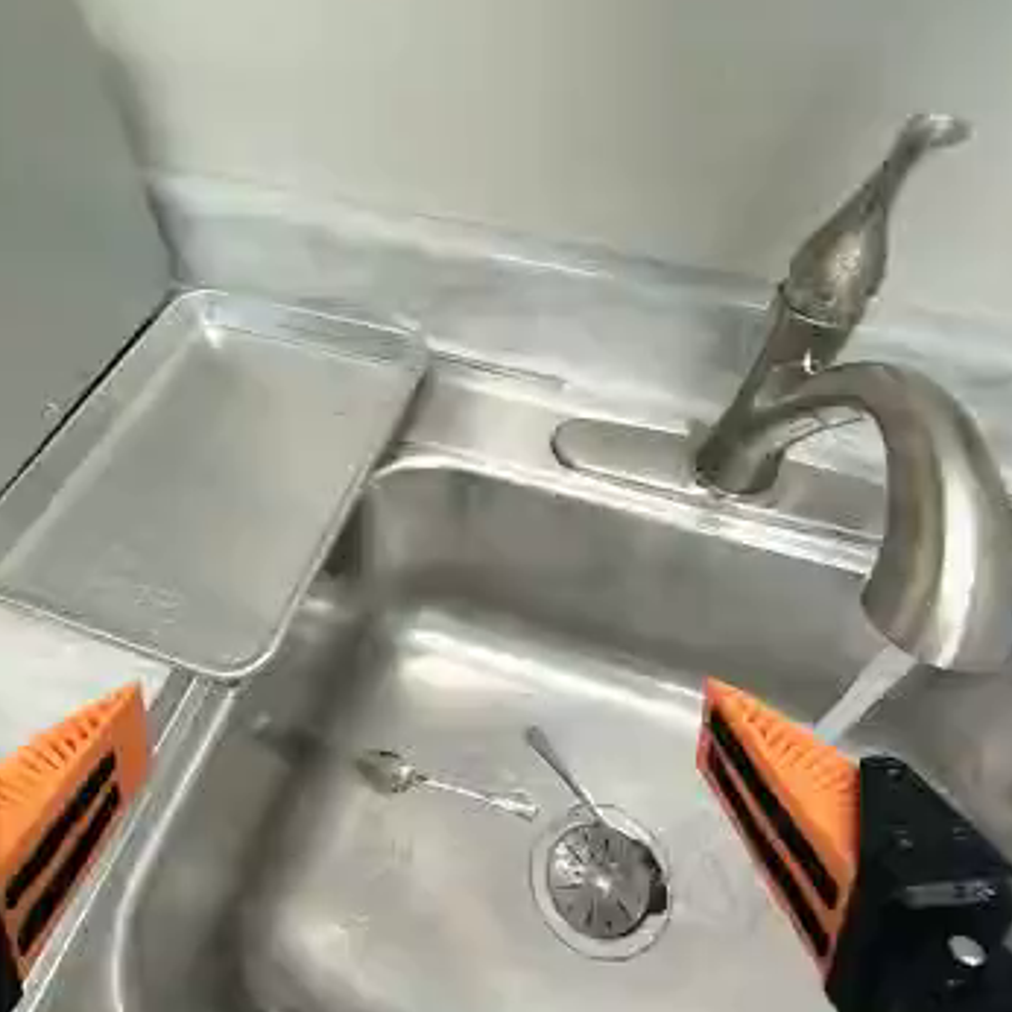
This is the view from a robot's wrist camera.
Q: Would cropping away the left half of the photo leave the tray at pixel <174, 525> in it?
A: no
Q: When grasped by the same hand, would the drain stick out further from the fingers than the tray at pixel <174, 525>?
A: no
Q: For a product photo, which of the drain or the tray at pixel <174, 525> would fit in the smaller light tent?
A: the drain
